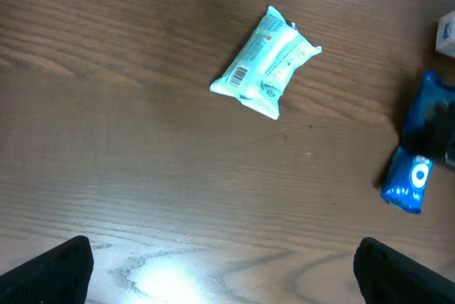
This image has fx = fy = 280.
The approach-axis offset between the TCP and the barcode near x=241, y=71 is 25 centimeters.
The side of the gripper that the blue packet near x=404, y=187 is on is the right.
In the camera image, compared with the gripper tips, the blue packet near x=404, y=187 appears higher.
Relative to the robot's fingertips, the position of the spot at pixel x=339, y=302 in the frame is lower.
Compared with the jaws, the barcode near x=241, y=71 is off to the right.
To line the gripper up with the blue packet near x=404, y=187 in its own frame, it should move 24 centimeters right and 12 centimeters down.
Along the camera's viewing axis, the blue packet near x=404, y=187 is 36 centimeters out.
